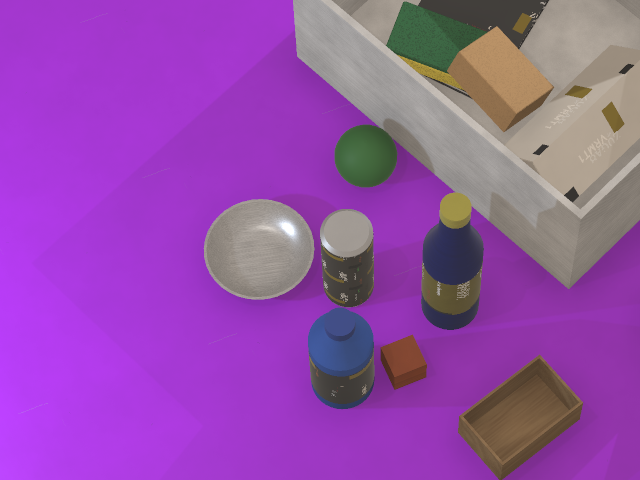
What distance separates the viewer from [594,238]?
233.1 centimetres

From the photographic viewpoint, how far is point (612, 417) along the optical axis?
233.2 cm

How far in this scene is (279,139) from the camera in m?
2.477

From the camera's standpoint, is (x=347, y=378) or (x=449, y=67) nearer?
(x=347, y=378)

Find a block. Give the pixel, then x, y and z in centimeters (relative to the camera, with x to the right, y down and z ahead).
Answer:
(403, 362), at (8.4, 12.4, 232.6)

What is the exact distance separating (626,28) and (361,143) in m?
0.343

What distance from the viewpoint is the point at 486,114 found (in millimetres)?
2479

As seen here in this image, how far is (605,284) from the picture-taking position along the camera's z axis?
2394 mm

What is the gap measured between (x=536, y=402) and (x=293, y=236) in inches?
12.22

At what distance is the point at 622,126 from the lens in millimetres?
2399

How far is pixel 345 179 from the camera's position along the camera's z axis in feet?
7.951

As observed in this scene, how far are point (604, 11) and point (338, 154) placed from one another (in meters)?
0.355

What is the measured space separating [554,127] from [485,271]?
16.7 centimetres

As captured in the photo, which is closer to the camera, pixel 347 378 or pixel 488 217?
pixel 347 378

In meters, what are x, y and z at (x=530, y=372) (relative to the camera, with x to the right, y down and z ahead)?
(0.213, 0.134, 2.330)

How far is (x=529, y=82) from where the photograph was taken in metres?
2.417

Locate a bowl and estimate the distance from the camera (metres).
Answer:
(259, 249), 2.418 metres

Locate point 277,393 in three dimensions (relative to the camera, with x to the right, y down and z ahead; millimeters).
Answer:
(-43, 157, 2353)
